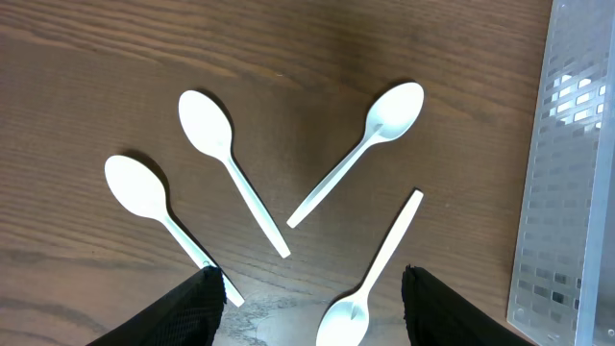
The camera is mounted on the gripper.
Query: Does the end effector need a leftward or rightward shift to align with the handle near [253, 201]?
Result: left
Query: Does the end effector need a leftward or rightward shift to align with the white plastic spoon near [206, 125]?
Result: left
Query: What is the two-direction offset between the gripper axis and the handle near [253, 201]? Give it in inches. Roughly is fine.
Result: 2 inches left, 3 inches down
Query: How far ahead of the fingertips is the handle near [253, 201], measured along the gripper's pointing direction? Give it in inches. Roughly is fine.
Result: 7 inches
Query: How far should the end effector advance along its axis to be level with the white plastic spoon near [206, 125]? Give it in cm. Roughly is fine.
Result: 19 centimeters
